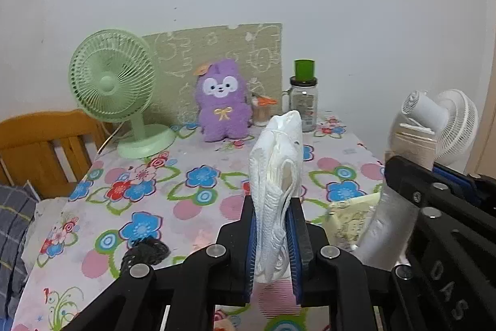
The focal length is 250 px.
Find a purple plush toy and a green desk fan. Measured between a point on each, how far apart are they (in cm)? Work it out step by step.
Purple plush toy: pixel (223, 98), depth ≈ 61.6 cm
Green desk fan: pixel (114, 86), depth ≈ 43.7 cm
Gap across the image ≈ 20.7 cm
Depth gap = 61.6 - 43.7 = 17.9 cm
Total distance = √(gap across the image² + depth gap²) = √(20.7² + 17.9²) = 27.4 cm
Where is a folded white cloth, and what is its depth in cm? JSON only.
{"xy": [277, 180], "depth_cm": 10.9}
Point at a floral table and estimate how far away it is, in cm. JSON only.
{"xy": [170, 180], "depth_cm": 48.8}
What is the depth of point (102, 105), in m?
0.452
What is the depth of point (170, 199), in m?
0.432
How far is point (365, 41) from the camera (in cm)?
72.1
